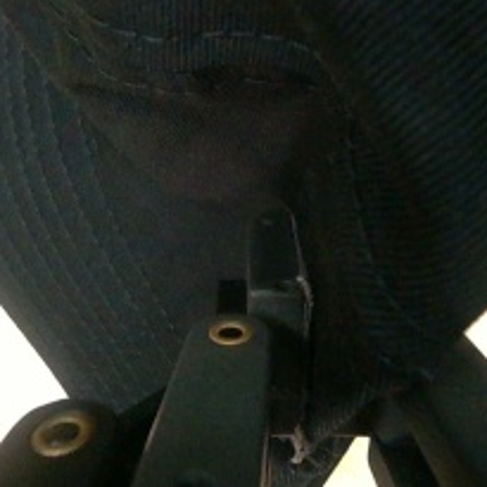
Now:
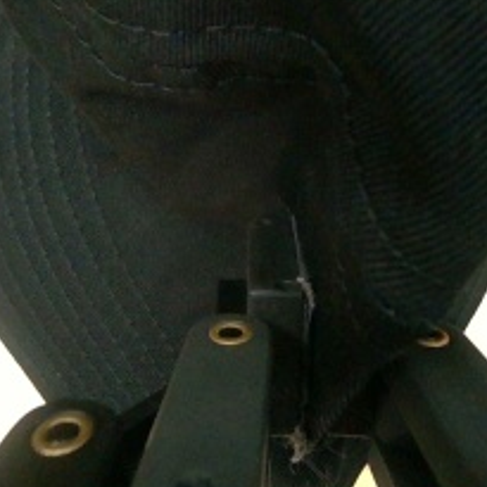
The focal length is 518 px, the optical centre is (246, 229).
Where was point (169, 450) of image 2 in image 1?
on the gripper
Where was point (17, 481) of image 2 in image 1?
on the gripper
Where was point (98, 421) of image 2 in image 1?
on the gripper
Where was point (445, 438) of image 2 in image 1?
on the gripper
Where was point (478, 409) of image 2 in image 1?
on the gripper
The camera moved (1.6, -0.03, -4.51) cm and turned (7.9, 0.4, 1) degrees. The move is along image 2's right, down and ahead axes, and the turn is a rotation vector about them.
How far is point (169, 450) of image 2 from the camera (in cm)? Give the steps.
In image 1: it moves with the camera, so can't triangulate
Depth by eye ~ 5.4 cm
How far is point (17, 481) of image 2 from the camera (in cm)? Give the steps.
In image 1: it moves with the camera, so can't triangulate
Depth by eye ~ 5.1 cm
